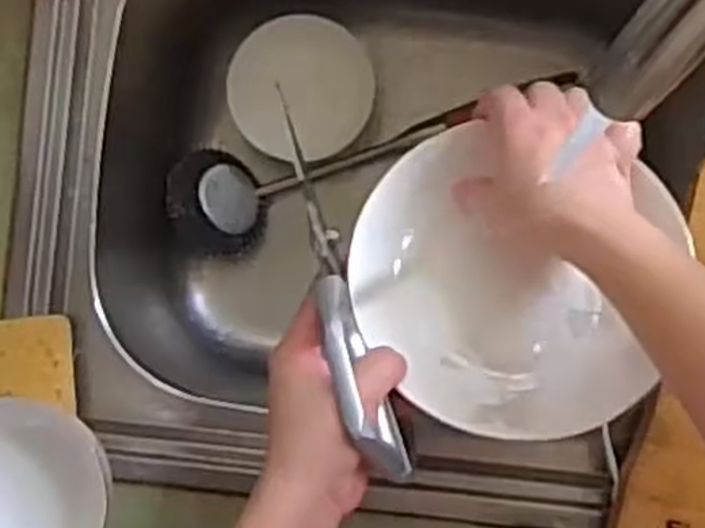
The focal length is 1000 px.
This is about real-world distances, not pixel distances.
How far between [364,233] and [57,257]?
0.227 meters

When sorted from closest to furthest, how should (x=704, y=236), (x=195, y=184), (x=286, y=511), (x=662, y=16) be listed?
(x=662, y=16) → (x=286, y=511) → (x=704, y=236) → (x=195, y=184)

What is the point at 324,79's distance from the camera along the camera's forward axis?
0.782m

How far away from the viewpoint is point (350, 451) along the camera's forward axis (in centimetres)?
48.0

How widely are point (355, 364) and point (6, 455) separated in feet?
0.830

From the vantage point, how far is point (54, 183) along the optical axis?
2.129 feet

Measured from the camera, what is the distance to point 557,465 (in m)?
0.629

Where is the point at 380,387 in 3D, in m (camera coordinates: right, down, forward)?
(0.014, 0.061, 0.497)

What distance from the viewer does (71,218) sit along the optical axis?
653 millimetres

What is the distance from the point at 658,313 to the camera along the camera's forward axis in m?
0.442

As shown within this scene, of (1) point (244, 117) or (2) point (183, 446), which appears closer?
(2) point (183, 446)

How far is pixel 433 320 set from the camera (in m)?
0.549

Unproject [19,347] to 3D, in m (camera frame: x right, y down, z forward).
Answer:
(-0.208, 0.052, 0.621)

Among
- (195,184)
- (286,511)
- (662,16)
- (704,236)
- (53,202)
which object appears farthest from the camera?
(195,184)

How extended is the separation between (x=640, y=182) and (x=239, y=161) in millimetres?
378

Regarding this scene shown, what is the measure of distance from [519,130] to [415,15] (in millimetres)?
337

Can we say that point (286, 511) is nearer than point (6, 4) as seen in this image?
Yes

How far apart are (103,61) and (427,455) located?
0.331m

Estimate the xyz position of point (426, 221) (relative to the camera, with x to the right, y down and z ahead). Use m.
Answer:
(0.041, -0.024, 0.565)

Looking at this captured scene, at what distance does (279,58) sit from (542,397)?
37.0cm

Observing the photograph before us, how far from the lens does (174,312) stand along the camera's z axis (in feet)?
2.667

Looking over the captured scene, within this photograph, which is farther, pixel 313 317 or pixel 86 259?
pixel 86 259

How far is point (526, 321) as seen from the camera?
21.58 inches
